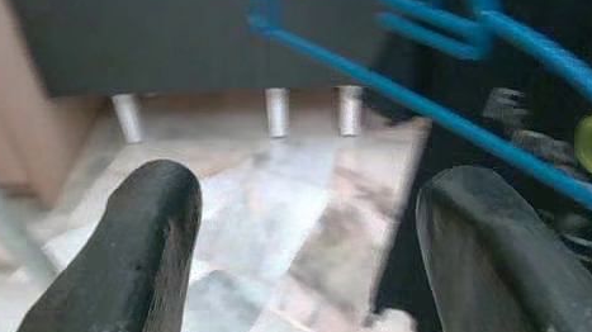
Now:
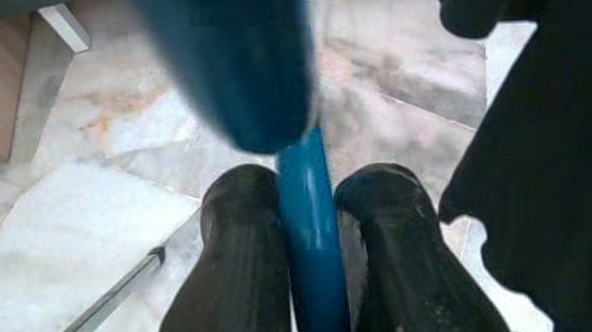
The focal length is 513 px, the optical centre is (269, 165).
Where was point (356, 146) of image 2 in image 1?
[353, 246]
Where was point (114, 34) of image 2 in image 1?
[163, 136]
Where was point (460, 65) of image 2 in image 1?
hidden
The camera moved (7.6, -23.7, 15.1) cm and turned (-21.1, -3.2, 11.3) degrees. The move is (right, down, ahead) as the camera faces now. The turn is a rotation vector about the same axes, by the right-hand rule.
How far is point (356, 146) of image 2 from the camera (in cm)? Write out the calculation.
Same point in image 1: (353, 246)
Lens distortion: small
Without the rotation = (353, 246) rotated by (21.1, 3.2, -11.3) degrees = (380, 34)
Shift in y = 34 - 146 = -112 px
Pixels from centre = 34 - 165 = -131 px
Depth = (focal length * move down - pixels from centre * move ahead) / shift = (513 * (-23.7) - (-131) * 15.1) / (-112) = (-12158.1 - (-1978.1)) / (-112) = -10180 / (-112) = 90.9 cm
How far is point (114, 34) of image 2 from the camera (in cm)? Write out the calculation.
Same point in image 1: (163, 136)
Lens distortion: small
Without the rotation = (163, 136) rotated by (21.1, 3.2, -11.3) degrees = (161, -43)
Shift in y = -43 - 34 = -77 px
Pixels from centre = -43 - 165 = -208 px
Depth = (focal length * move down - pixels from centre * move ahead) / shift = (513 * (-23.7) - (-208) * 15.1) / (-77) = (-12158.1 - (-3140.8)) / (-77) = -9017.3 / (-77) = 117.1 cm
